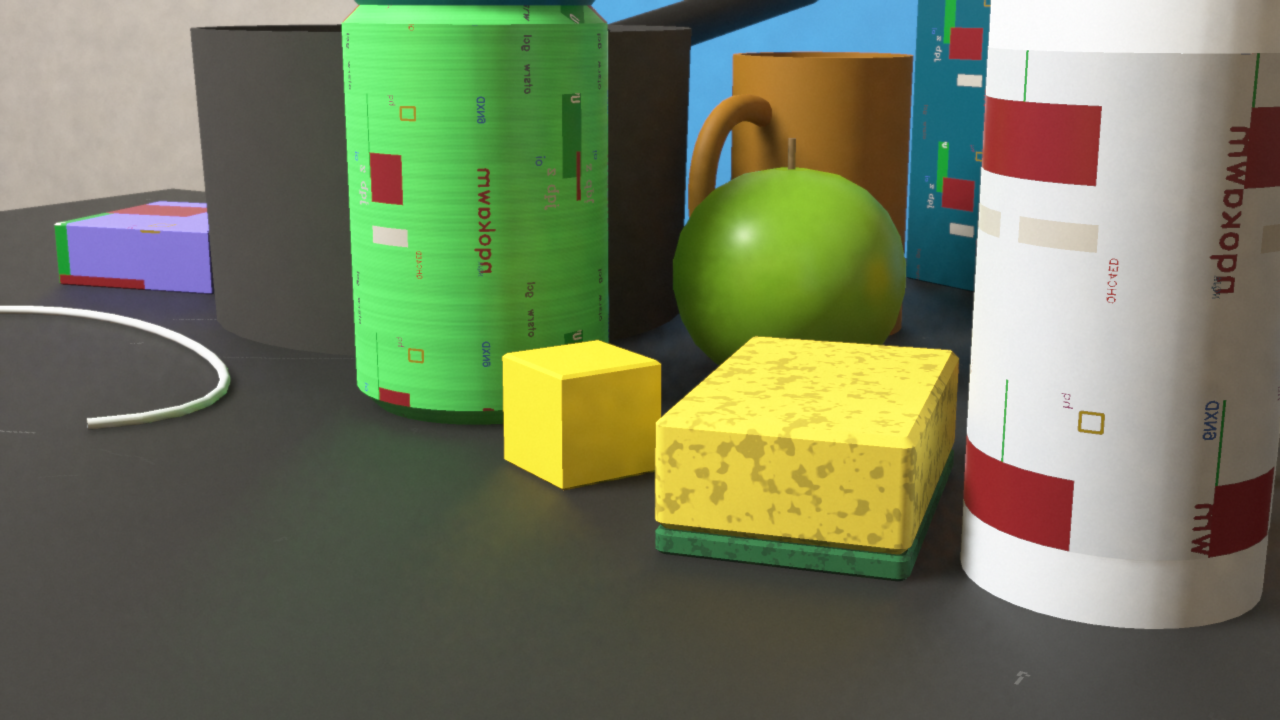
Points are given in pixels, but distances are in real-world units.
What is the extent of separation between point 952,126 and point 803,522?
0.368 meters

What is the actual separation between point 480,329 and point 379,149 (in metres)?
0.061

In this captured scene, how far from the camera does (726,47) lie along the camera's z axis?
1.067 m

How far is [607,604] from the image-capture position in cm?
32.0

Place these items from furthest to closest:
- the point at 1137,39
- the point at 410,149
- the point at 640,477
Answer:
the point at 410,149 → the point at 640,477 → the point at 1137,39

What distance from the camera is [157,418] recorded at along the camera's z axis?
0.456 m

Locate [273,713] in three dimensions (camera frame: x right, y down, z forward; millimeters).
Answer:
(-66, 64, 270)

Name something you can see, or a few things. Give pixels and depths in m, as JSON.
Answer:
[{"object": "sponge", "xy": [809, 457], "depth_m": 0.331}]

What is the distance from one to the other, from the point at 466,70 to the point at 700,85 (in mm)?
677

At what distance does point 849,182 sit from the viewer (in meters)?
0.490

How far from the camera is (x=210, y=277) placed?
65.2cm

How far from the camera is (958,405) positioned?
18.80 inches

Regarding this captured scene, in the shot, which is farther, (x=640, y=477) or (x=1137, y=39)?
(x=640, y=477)

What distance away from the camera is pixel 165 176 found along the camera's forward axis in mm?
3490

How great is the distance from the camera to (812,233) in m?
0.465

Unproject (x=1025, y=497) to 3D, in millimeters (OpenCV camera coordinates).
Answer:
(81, 29, 313)

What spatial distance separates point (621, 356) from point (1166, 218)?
0.162 meters

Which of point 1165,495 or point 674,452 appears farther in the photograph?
point 674,452
